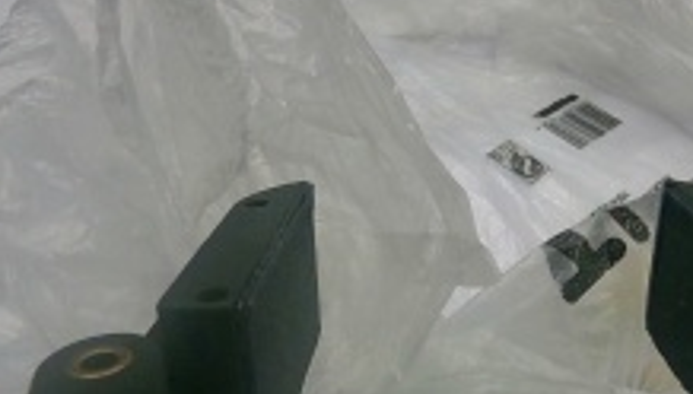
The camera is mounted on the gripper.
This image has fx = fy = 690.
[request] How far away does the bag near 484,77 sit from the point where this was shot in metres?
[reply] The camera is 0.306 m from the bag near 484,77.
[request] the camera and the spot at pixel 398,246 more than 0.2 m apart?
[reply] No
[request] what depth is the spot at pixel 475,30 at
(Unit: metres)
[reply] I'd say 0.329 m.
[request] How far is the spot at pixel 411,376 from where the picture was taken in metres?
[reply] Approximately 0.124 m.
